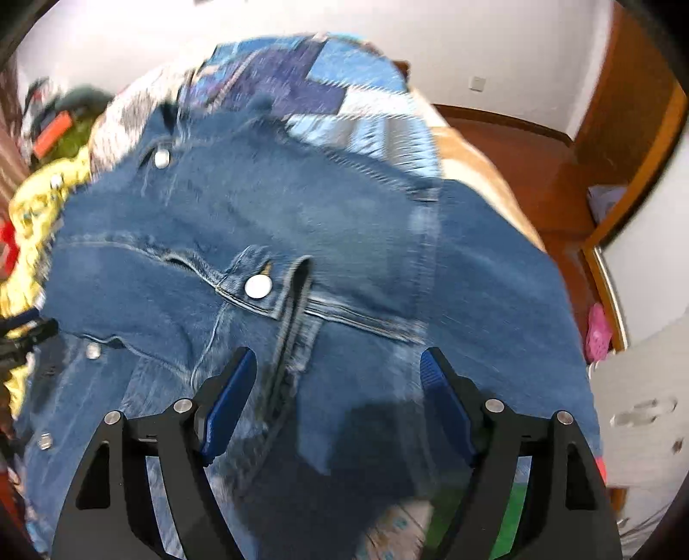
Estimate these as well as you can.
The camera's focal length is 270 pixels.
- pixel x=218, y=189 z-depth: 20.5 centimeters.
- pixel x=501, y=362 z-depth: 13.3 centimeters.
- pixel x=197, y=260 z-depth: 18.2 centimeters.
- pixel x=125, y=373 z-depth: 14.6 centimeters.
